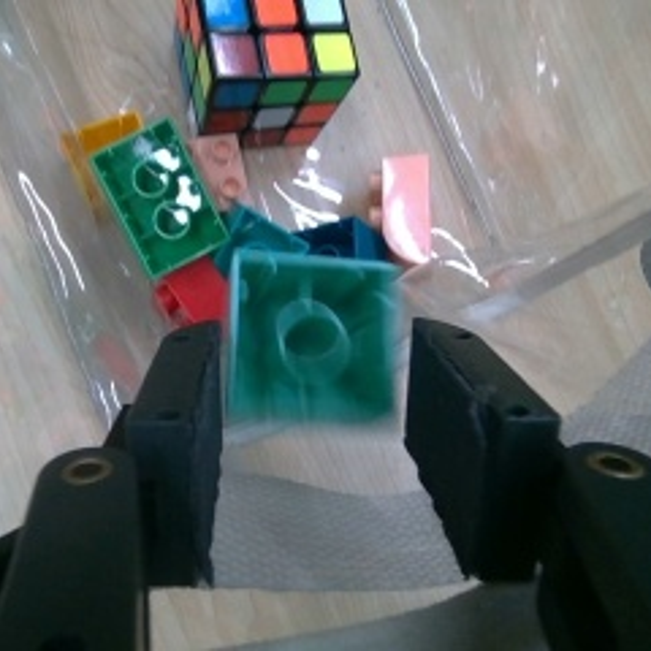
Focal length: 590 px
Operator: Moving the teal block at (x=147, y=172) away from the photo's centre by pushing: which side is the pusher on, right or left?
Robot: right
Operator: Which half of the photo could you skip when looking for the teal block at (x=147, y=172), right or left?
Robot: right
